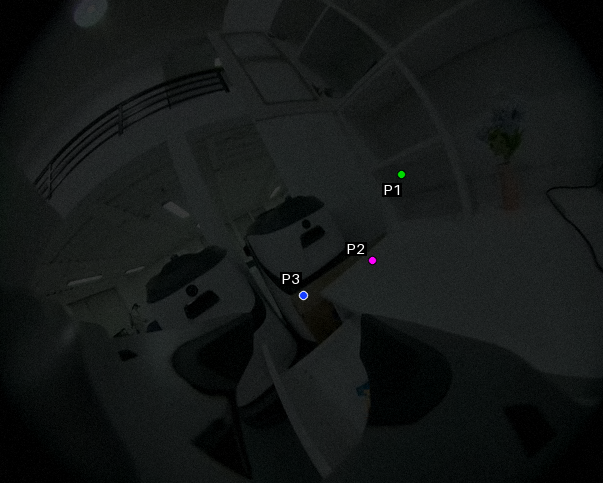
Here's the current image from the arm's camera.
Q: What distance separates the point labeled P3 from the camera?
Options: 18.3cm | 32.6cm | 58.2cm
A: 58.2cm
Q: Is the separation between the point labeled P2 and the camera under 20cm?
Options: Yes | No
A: No
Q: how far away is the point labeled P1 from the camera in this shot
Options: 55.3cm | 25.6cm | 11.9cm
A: 55.3cm
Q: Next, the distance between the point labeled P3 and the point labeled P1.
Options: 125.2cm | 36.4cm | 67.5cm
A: 67.5cm
